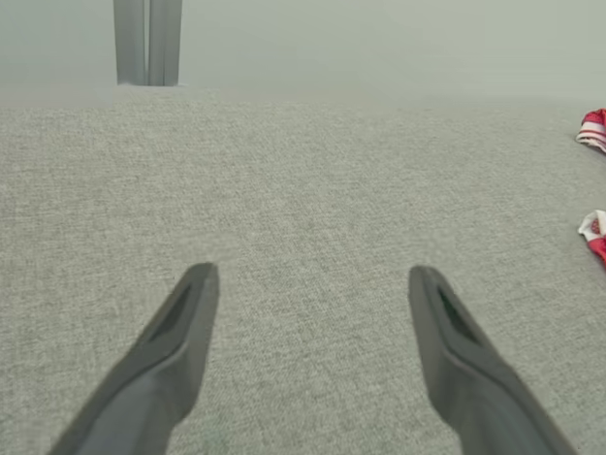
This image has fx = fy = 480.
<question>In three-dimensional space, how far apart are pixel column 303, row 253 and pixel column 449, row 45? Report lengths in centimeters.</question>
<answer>approx. 66.7 centimetres</answer>
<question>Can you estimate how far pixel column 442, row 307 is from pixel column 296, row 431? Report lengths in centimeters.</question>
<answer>approx. 7.0 centimetres</answer>
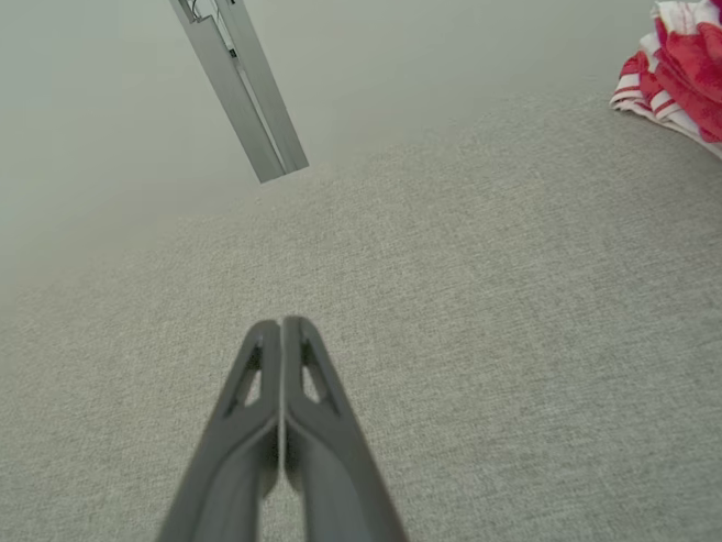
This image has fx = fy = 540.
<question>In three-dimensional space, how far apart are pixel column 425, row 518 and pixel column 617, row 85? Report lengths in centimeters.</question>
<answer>approx. 31.2 centimetres</answer>
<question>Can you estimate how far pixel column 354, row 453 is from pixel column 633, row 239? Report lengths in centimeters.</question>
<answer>approx. 21.8 centimetres</answer>
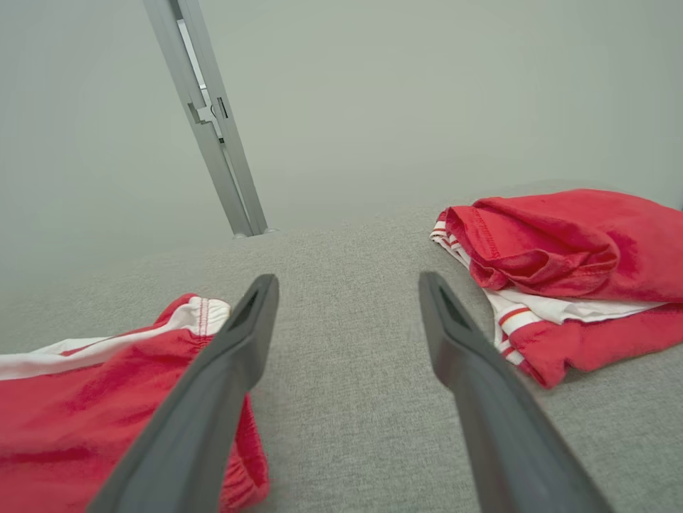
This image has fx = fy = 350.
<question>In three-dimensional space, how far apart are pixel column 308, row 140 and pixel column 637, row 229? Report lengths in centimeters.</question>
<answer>approx. 53.4 centimetres</answer>
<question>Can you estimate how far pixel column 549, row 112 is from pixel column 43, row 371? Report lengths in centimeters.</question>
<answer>approx. 81.6 centimetres</answer>
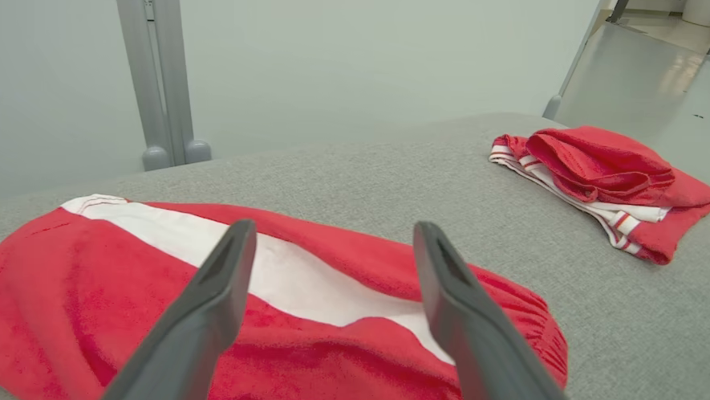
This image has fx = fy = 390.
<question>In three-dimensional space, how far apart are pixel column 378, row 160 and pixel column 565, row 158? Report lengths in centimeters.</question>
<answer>approx. 17.7 centimetres</answer>
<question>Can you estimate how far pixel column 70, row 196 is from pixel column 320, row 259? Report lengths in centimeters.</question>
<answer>approx. 24.7 centimetres</answer>
